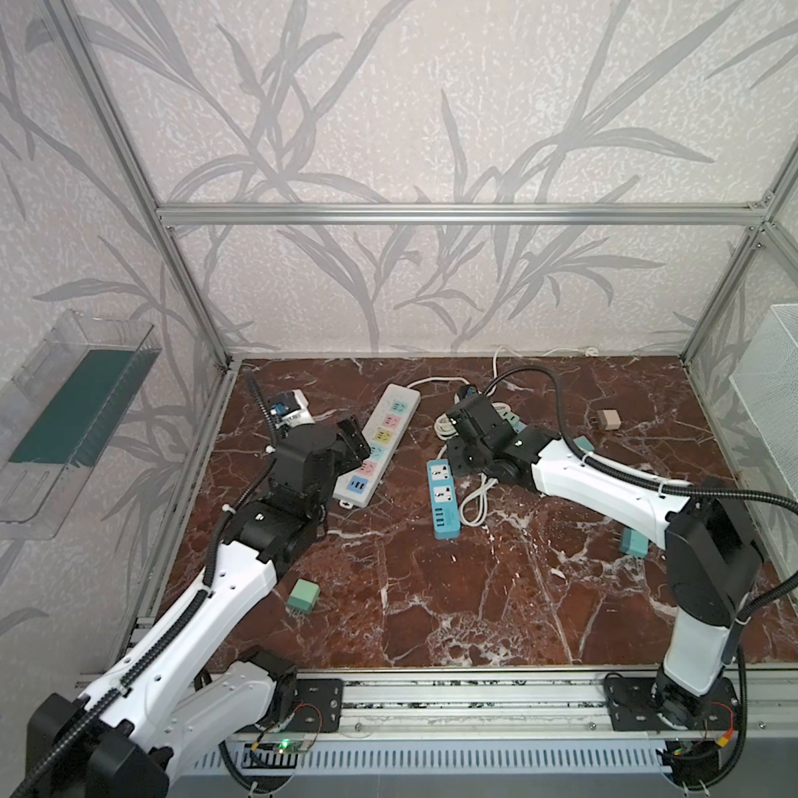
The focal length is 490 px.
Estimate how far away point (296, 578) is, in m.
0.89
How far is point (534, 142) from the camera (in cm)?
89.6
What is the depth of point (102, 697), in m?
0.40
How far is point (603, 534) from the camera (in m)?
0.95
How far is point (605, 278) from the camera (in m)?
1.12
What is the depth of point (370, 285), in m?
1.14
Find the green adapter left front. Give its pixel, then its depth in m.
(304, 596), 0.847 m
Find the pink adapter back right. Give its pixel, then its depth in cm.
(610, 420), 109.7 cm
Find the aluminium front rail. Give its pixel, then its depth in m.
(326, 707), 0.749 m
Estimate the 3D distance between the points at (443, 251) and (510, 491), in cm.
53.3
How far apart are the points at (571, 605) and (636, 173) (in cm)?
81.3
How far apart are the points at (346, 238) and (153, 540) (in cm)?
73.5
